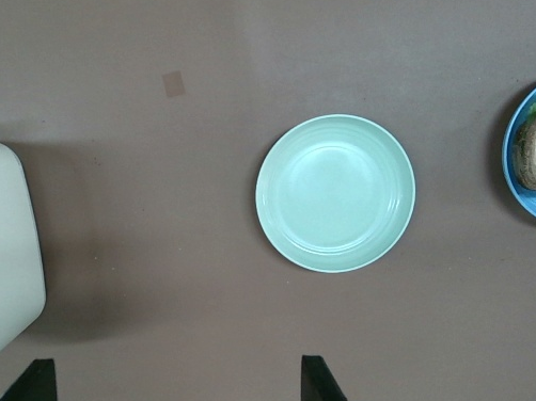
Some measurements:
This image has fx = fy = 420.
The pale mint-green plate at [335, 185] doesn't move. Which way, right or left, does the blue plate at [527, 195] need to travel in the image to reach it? Left
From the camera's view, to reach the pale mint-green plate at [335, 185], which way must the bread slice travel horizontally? Left
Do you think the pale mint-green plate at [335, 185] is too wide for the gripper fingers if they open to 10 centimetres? Yep
